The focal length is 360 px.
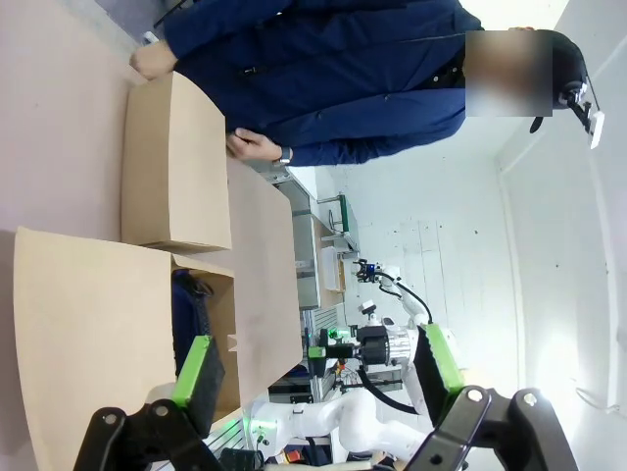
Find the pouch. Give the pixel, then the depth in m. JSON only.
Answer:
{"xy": [189, 311], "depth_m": 0.446}

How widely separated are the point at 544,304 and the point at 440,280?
44.89 inches

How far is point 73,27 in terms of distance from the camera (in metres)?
0.33

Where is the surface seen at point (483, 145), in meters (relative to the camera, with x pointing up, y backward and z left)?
(1.005, -3.382, -1.802)

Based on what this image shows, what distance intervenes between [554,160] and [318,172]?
2050 mm

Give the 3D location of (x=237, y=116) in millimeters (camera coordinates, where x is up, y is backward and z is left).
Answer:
(280, -757, 171)

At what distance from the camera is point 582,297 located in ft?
7.16

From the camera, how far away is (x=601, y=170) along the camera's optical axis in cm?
187.4

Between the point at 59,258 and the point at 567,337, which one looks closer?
the point at 59,258

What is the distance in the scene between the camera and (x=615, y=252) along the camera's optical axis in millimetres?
1775

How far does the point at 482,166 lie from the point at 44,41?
158.27 inches

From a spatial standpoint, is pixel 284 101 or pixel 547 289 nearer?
pixel 284 101

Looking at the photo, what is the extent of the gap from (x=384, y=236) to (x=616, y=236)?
7.741ft

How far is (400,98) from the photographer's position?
678 mm

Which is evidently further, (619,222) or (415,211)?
(415,211)

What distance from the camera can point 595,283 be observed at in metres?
2.02

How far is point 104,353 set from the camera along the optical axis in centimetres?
29.8

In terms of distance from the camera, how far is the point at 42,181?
299 mm
